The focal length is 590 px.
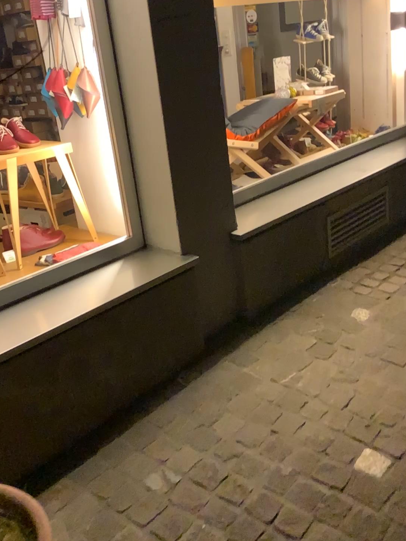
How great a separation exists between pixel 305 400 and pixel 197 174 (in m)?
0.97

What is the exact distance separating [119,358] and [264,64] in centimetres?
316

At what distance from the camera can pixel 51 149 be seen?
2568 millimetres

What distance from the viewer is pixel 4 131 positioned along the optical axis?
2.55 metres

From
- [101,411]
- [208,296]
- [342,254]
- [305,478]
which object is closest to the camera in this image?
[305,478]

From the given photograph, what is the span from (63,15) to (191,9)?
0.54 metres

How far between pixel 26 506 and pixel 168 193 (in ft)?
4.26

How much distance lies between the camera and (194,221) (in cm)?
244

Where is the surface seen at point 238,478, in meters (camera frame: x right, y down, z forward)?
(0.11, 0.64, 1.86)

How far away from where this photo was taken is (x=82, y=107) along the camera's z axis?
8.39ft

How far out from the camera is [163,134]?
223 centimetres

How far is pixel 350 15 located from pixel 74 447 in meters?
3.50

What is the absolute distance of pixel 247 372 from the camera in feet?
7.74

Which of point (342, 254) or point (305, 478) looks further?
point (342, 254)

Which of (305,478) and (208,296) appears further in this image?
(208,296)

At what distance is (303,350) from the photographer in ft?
8.08

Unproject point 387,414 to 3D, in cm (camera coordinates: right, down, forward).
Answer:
(62, 48, 204)

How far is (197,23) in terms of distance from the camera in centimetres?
223

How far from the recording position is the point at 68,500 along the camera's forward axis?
1.84 m

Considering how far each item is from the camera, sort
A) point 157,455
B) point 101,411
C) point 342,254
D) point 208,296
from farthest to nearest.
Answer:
1. point 342,254
2. point 208,296
3. point 101,411
4. point 157,455

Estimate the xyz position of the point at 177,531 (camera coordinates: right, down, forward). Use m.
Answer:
(-0.07, 0.73, 1.69)

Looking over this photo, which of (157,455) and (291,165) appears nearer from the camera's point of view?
(157,455)

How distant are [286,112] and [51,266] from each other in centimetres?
180
